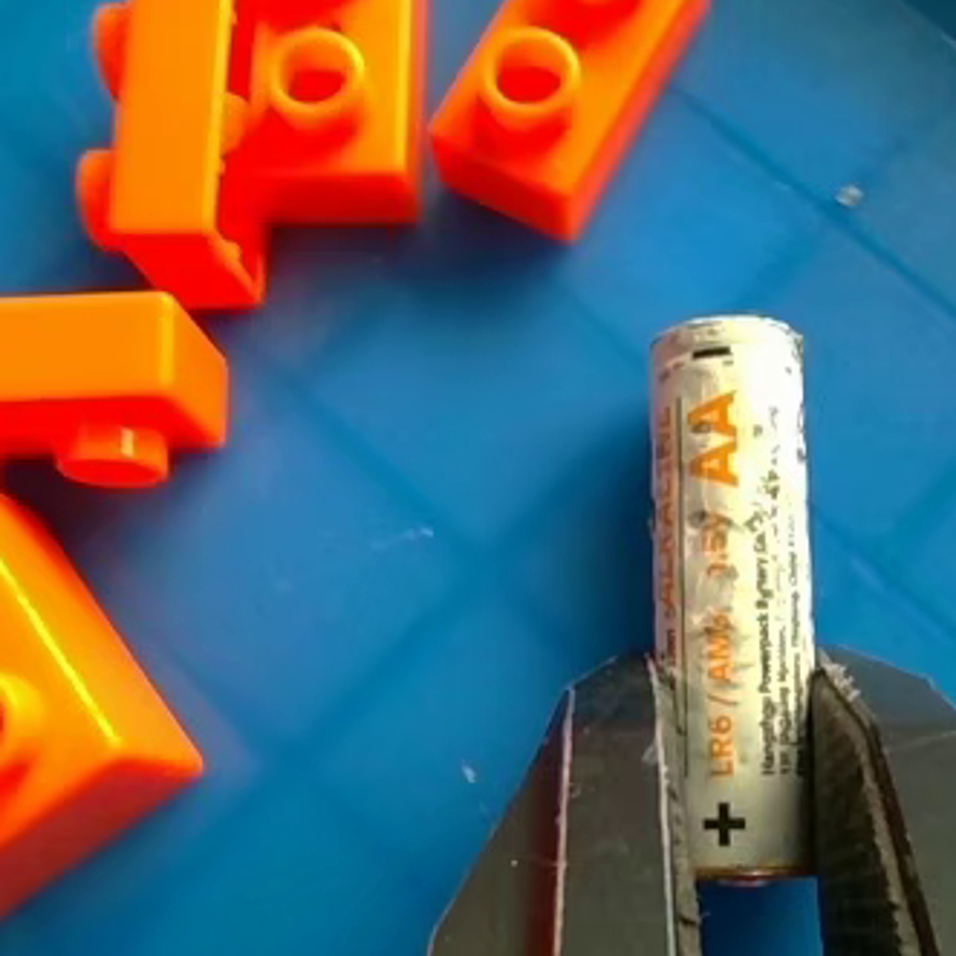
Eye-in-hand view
width of the battery at (732, 570) in millimetres? Leave out the unit. -> 12
How long is the battery at (732, 570) physically in millimetres? Leave out the unit. -> 46
The battery at (732, 570) — depth in millimetres? Leave out the unit. -> 93
